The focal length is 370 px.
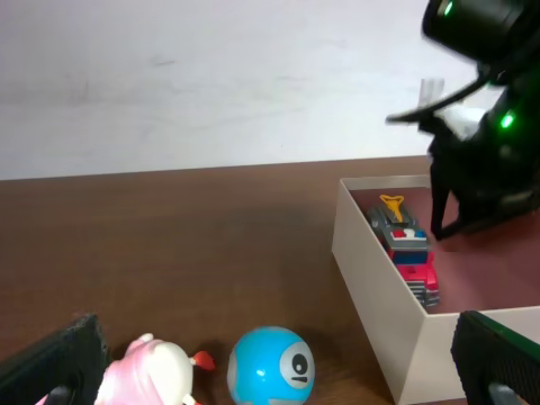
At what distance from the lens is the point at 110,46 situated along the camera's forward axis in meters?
0.52

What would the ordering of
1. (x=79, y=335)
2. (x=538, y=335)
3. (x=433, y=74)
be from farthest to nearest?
1. (x=433, y=74)
2. (x=538, y=335)
3. (x=79, y=335)

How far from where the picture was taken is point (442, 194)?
0.31 metres

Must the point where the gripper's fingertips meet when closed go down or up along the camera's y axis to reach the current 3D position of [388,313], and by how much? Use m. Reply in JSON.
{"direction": "down", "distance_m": 0.047}

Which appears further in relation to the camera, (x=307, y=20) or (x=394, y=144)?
(x=394, y=144)

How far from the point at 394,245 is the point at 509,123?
0.419 ft

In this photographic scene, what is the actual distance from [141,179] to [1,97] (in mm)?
216

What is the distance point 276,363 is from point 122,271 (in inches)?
8.93

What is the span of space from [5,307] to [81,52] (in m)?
0.35

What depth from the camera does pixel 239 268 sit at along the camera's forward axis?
39.3 cm

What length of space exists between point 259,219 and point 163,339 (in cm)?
20.8

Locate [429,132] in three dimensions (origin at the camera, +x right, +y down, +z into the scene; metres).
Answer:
(0.142, -0.063, 0.320)

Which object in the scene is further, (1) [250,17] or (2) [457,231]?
(1) [250,17]

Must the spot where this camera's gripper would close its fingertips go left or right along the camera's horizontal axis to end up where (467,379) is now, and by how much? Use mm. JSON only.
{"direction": "right", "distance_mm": 46}

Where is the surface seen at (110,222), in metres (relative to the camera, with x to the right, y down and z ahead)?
(-0.202, 0.025, 0.471)

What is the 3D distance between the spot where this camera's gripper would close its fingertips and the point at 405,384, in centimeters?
19.1

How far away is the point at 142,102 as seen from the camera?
0.56 m

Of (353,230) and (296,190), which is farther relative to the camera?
(296,190)

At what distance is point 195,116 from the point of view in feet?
1.91

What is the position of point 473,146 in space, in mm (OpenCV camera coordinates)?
(155, -43, 272)

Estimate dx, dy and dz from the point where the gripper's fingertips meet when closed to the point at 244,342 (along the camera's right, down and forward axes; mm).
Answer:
(-19, 60, 150)

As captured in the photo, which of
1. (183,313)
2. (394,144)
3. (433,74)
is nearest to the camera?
(183,313)

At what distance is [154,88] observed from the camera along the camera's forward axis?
1.813 ft

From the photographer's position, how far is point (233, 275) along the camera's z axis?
38.3 cm

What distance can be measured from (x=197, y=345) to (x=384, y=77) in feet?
1.68

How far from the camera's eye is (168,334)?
0.31 m

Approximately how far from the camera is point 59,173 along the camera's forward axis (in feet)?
1.93
